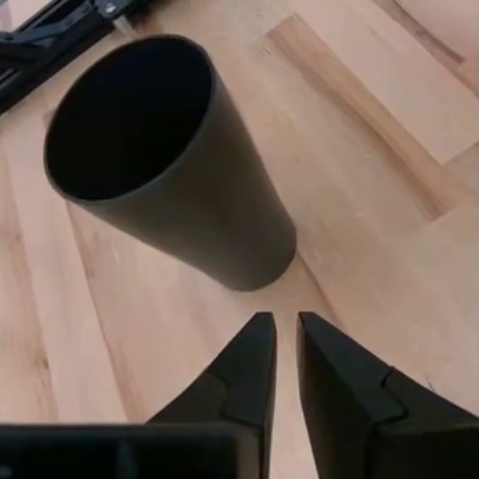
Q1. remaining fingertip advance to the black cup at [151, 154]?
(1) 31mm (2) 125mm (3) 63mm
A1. 2

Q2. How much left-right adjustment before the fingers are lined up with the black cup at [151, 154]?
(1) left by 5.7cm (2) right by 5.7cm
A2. 1

